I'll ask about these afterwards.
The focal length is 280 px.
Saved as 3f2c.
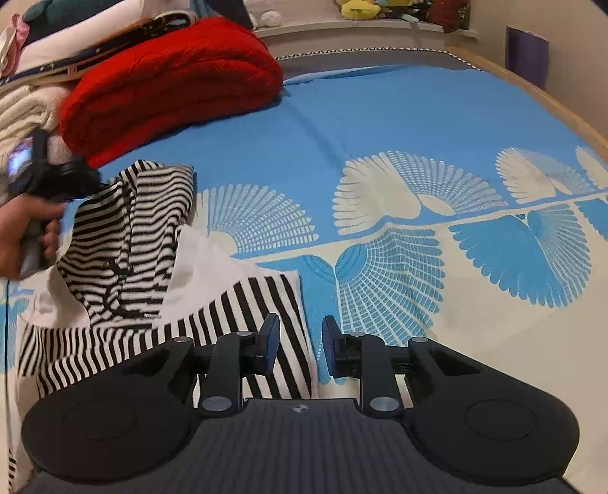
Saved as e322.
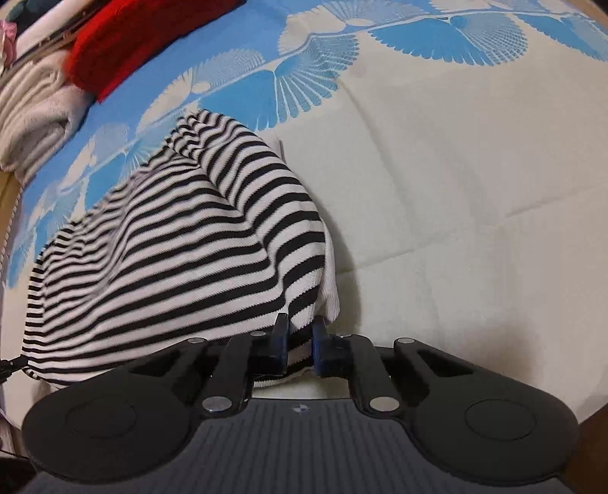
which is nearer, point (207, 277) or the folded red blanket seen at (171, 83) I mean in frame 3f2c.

The closer one is point (207, 277).

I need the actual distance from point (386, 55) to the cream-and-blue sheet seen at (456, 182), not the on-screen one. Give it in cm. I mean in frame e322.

Close to 21.6 cm.

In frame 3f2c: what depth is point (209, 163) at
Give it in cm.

Maybe 50.1 cm.

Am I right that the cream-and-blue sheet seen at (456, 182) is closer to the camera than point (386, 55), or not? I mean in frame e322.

Yes

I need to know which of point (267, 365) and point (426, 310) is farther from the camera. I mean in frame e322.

That's point (426, 310).

